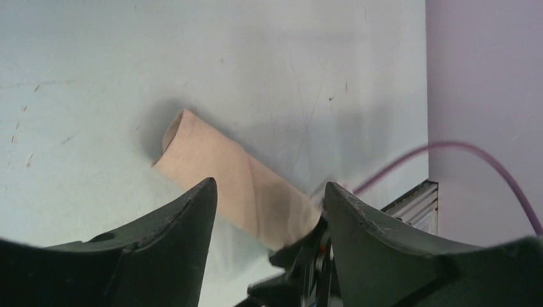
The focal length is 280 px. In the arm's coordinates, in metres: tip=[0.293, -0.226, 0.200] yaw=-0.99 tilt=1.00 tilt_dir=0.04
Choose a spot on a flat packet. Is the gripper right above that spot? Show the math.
Flat packet: at (226, 174)
Going straight down, the gripper lands at: (168, 162)
Gap right in the image ~ 0.064 m
Gap up in the image ~ -0.018 m
Image right, in the arm's axes = (cos(yaw), sin(yaw)) = (cos(-0.99), sin(-0.99)) = (0.549, -0.836)
Image up, in the arm's axes = (-sin(yaw), cos(yaw)) = (0.836, 0.549)
Move = gap right * image right + gap up * image up = 0.064 * (0.549, -0.836) + (-0.018) * (0.836, 0.549) = (0.020, -0.063) m
Goal = tip + move = (0.293, -0.226) + (0.020, -0.063) = (0.313, -0.289) m
Length of the move = sqrt(0.020**2 + (-0.063)**2) = 0.066 m
Lined up (within 0.02 m)? 0.066 >= 0.02, so no
